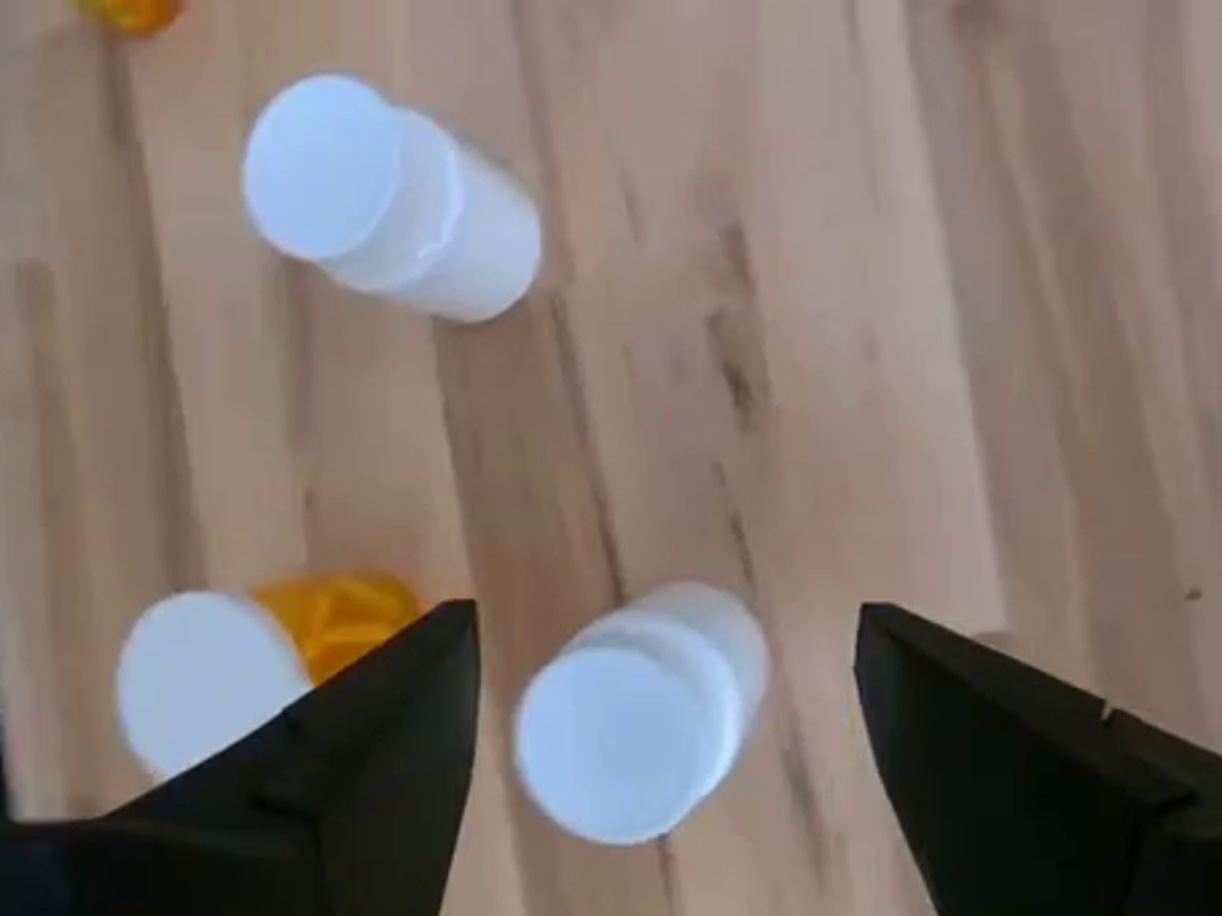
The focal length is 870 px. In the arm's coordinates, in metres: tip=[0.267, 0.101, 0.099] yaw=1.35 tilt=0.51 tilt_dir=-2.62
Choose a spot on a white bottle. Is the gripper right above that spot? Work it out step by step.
White bottle: pixel (637, 713)
Spot straight below the gripper: (797, 565)
Error right in the picture ≈ -0.019 m
Error up in the picture ≈ -0.022 m
Picture right, in the arm's axes = (cos(yaw), sin(yaw)) = (cos(1.35), sin(1.35)) = (0.219, 0.976)
Picture up, in the arm's axes = (-sin(yaw), cos(yaw)) = (-0.976, 0.219)
Move = error right · picture right + error up · picture up = -0.019 · (0.219, 0.976) + (-0.022) · (-0.976, 0.219) = (0.017, -0.023) m
Goal = tip + move = (0.267, 0.101) + (0.017, -0.023) = (0.284, 0.078) m
Distance to move = √(0.017² + (-0.023)²) = 0.029 m
Lined up (within 0.02 m)? 0.029 ≥ 0.02, so no
